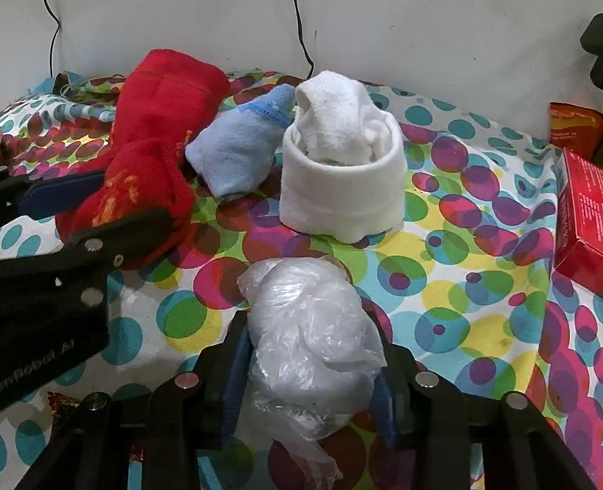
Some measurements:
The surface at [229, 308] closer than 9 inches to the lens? Yes.
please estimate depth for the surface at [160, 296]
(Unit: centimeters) The surface at [160, 296] sits about 13.7 centimeters away.
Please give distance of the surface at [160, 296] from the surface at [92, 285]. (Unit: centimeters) Somewhere around 5.8 centimeters.
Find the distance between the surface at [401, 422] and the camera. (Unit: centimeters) 6.5 centimeters or so.
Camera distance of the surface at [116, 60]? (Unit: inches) I'd estimate 11.6 inches.
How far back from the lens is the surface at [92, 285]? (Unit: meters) I'd say 0.080 meters.
